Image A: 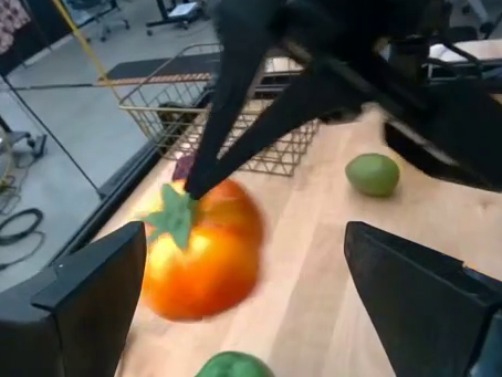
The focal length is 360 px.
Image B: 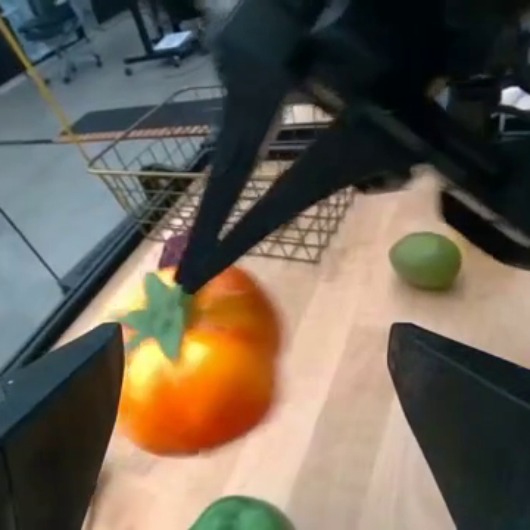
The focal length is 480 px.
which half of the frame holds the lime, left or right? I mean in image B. right
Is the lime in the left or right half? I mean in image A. right
